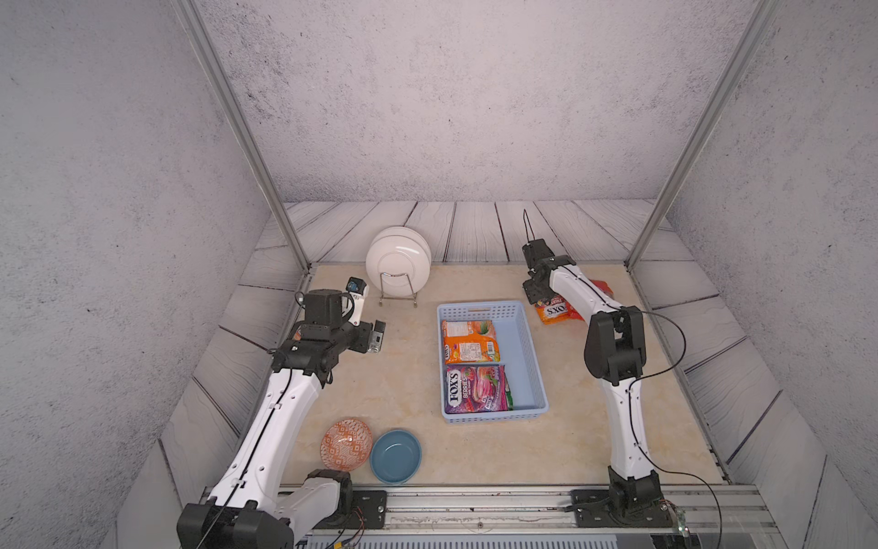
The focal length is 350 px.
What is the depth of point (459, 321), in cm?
101.6
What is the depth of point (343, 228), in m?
1.159
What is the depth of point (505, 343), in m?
1.015
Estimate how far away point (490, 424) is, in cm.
86.4
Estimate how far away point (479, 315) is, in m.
1.052
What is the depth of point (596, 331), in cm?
61.2
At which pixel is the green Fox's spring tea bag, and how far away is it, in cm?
(508, 395), 88.2 cm
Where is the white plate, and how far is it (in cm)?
(398, 259), 103.2 cm
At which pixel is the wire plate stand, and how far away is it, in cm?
(414, 299), 110.4 cm
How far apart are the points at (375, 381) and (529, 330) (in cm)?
44.8
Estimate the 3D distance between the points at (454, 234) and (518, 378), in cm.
51.3
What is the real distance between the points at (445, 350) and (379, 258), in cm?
33.9
